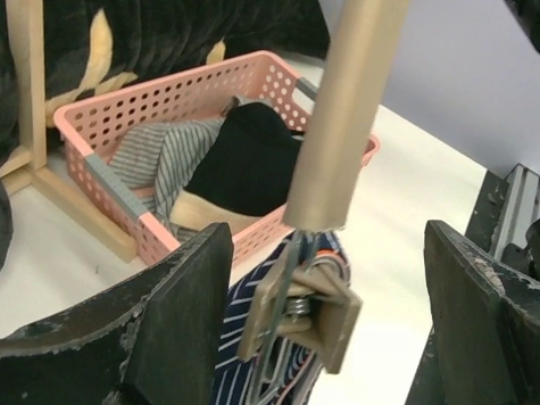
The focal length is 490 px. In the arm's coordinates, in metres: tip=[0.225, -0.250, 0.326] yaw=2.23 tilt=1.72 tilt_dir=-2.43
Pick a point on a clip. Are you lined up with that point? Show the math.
Clip: pixel (305, 308)
Spot straight below the gripper: (327, 231)
Offset right in the picture ≈ -0.004 m
Offset up in the picture ≈ -0.025 m
Picture right, in the arm's axes = (cos(yaw), sin(yaw)) = (cos(2.23), sin(2.23)) = (-0.612, 0.790)
Picture up, in the arm's axes = (-sin(yaw), cos(yaw)) = (-0.790, -0.612)
Move = offset right × picture right + offset up × picture up = -0.004 × (-0.612, 0.790) + (-0.025) × (-0.790, -0.612) = (0.022, 0.012) m
Target = tip + move = (0.225, -0.250) + (0.022, 0.012) = (0.247, -0.238) m
Length of the move = √(0.022² + 0.012²) = 0.025 m
Lined up (within 0.02 m)? 0.025 ≥ 0.02, so no
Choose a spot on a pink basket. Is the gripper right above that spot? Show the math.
Pink basket: pixel (111, 106)
Spot straight below the gripper: (327, 231)
Offset right in the picture ≈ -0.160 m
Offset up in the picture ≈ 0.315 m
Picture right, in the arm's axes = (cos(yaw), sin(yaw)) = (cos(2.23), sin(2.23)) = (-0.612, 0.790)
Picture up, in the arm's axes = (-sin(yaw), cos(yaw)) = (-0.790, -0.612)
Move = offset right × picture right + offset up × picture up = -0.160 × (-0.612, 0.790) + 0.315 × (-0.790, -0.612) = (-0.151, -0.319) m
Target = tip + move = (0.225, -0.250) + (-0.151, -0.319) = (0.074, -0.569) m
Length of the move = √((-0.151)² + (-0.319)²) = 0.353 m
Lined up (within 0.02 m)? 0.353 ≥ 0.02, so no
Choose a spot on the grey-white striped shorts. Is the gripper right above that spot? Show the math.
Grey-white striped shorts: pixel (165, 156)
Spot straight below the gripper: (327, 231)
Offset right in the picture ≈ -0.097 m
Offset up in the picture ≈ 0.284 m
Picture right, in the arm's axes = (cos(yaw), sin(yaw)) = (cos(2.23), sin(2.23)) = (-0.612, 0.790)
Picture up, in the arm's axes = (-sin(yaw), cos(yaw)) = (-0.790, -0.612)
Move = offset right × picture right + offset up × picture up = -0.097 × (-0.612, 0.790) + 0.284 × (-0.790, -0.612) = (-0.165, -0.250) m
Target = tip + move = (0.225, -0.250) + (-0.165, -0.250) = (0.060, -0.500) m
Length of the move = √((-0.165)² + (-0.250)²) = 0.300 m
Lined up (within 0.02 m)? 0.300 ≥ 0.02, so no
